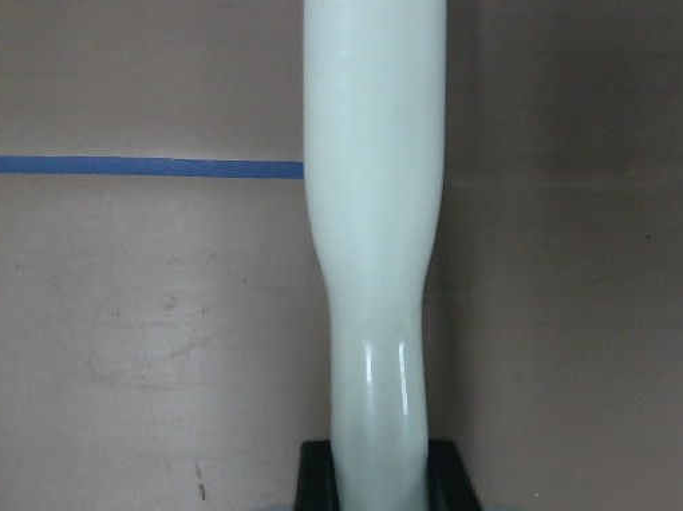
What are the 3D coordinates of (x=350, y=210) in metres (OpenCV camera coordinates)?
(0.002, -0.012, 0.162)

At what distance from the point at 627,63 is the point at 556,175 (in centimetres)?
7.6

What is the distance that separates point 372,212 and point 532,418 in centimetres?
26.8

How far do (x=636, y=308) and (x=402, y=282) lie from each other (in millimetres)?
270

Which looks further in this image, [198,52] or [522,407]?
[522,407]

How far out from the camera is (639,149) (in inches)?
14.43

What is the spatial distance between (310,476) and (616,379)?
297 millimetres

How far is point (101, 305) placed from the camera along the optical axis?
363mm

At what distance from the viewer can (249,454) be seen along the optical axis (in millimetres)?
374

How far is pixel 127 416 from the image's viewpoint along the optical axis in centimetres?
36.9

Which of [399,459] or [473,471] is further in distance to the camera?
[473,471]

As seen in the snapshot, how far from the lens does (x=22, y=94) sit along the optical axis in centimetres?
35.0

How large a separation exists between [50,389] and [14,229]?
9.7cm

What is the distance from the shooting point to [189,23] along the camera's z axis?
0.350 metres

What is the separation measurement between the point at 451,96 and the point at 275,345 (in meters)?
0.179

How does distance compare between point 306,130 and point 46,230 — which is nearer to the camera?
point 306,130

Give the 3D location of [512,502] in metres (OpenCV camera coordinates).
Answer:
(0.105, 0.153, 0.384)

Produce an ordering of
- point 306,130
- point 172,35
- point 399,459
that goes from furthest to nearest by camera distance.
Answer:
1. point 172,35
2. point 306,130
3. point 399,459

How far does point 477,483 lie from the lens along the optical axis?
0.383 metres

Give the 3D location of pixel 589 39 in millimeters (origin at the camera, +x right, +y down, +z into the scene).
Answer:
(143, -125, 359)

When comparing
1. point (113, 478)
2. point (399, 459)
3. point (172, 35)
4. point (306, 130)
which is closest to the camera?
point (399, 459)

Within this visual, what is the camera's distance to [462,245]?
14.48 inches

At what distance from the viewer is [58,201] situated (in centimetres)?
35.6
